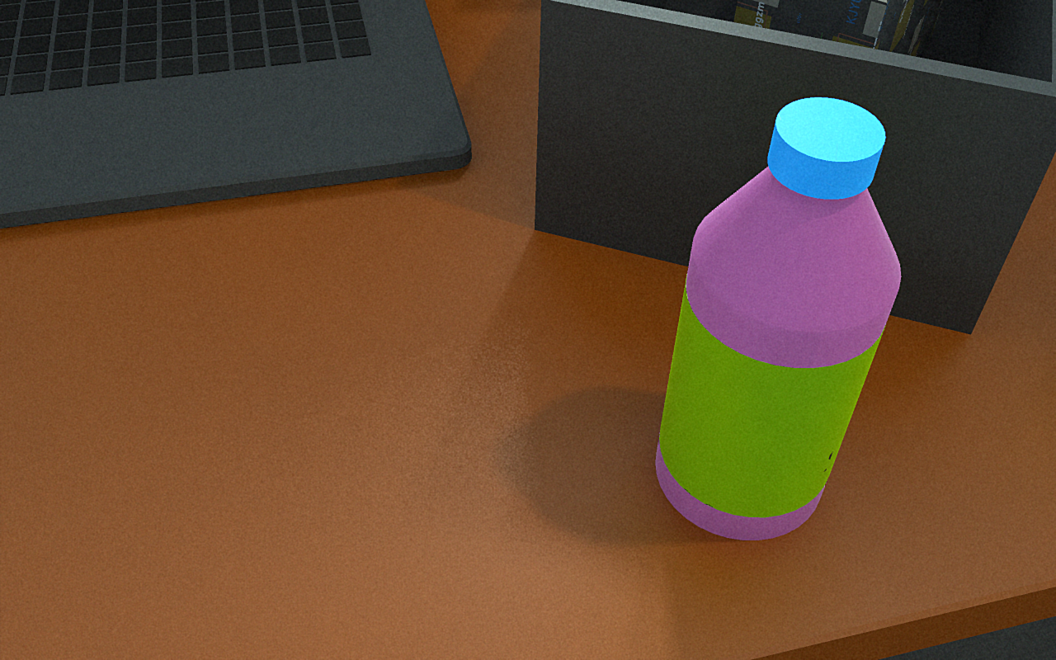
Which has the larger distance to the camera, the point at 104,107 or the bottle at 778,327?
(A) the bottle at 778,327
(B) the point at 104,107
(B)
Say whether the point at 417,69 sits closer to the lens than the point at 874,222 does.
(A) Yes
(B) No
(B)
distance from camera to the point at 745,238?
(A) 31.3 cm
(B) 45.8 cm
(A)
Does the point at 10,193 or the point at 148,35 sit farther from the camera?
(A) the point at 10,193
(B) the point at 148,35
(B)
